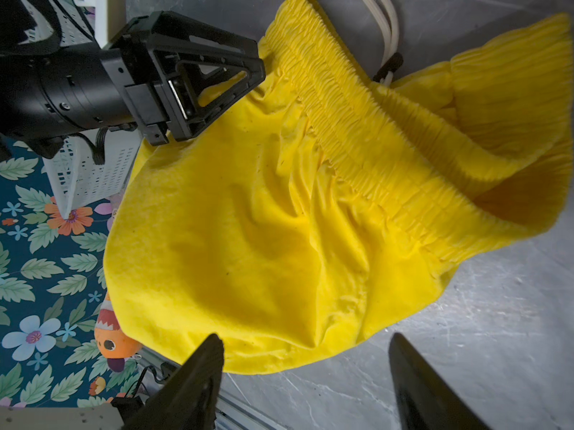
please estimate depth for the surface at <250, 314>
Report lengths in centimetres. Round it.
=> Approximately 18cm
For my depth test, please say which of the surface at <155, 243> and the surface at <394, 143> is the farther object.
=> The surface at <155, 243>
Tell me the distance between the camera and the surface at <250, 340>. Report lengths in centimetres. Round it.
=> Approximately 19cm
